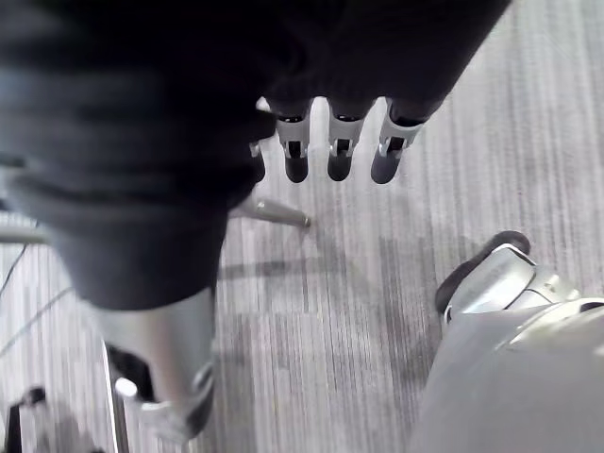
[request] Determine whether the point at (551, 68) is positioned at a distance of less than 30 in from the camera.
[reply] yep
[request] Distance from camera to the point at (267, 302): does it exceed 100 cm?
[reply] nope
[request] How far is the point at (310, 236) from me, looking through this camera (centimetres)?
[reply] About 58.0 cm from the camera.
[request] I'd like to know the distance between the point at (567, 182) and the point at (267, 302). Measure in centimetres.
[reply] roughly 56.0 cm
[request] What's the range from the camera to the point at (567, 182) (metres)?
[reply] About 0.436 m from the camera.
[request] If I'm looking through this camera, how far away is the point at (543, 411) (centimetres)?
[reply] 11.1 cm or so.
